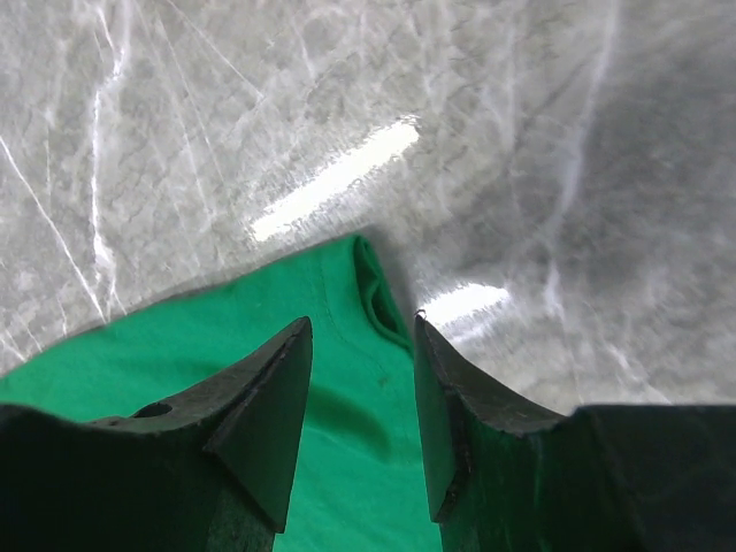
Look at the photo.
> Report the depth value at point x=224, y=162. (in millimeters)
Point x=224, y=162 sits about 183 mm away.
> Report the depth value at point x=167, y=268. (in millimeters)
Point x=167, y=268 sits about 219 mm away.
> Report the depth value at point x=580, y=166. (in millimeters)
Point x=580, y=166 sits about 138 mm away.
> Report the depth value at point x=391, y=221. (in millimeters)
Point x=391, y=221 sits about 168 mm away.
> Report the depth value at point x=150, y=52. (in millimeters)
Point x=150, y=52 sits about 175 mm away.
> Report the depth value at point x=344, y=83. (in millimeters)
Point x=344, y=83 sits about 154 mm away.
